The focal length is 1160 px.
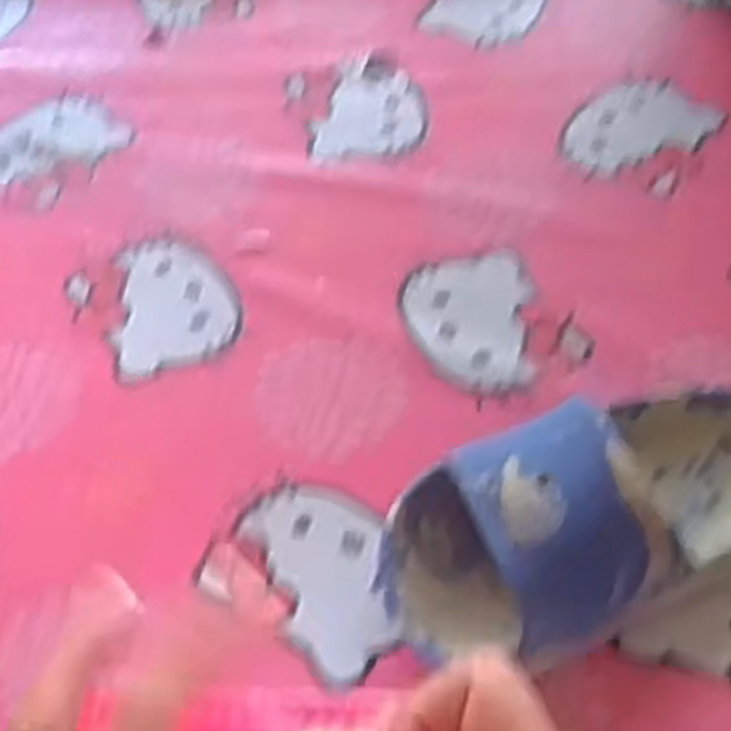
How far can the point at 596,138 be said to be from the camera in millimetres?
615

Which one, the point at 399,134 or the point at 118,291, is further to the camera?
the point at 399,134

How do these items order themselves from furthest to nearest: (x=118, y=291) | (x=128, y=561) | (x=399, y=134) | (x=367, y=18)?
(x=367, y=18) → (x=399, y=134) → (x=118, y=291) → (x=128, y=561)

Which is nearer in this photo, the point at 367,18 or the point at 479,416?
the point at 479,416

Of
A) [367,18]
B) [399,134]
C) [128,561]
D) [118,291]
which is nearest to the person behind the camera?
[128,561]

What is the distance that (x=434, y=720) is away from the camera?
304 millimetres

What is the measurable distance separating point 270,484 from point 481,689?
0.208 meters

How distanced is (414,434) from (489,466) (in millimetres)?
65

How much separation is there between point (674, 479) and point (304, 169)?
0.807ft

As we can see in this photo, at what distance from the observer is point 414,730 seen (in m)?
0.305

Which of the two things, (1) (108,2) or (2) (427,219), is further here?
(1) (108,2)

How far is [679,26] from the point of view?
668 mm

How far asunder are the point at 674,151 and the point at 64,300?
32.3cm

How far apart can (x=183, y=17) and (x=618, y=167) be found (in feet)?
0.908

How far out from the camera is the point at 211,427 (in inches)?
20.13

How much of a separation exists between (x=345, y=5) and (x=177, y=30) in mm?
104

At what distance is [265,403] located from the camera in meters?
0.519

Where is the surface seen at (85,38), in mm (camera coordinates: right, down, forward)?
(-168, -196, 669)

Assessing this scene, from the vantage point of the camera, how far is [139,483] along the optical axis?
49.6cm

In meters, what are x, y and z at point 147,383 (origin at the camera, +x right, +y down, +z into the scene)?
(-0.099, 0.008, 0.526)

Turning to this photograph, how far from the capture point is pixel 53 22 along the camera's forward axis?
679 millimetres

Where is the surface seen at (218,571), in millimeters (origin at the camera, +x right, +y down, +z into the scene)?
(-59, 81, 473)

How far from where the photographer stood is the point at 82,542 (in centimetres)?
47.9
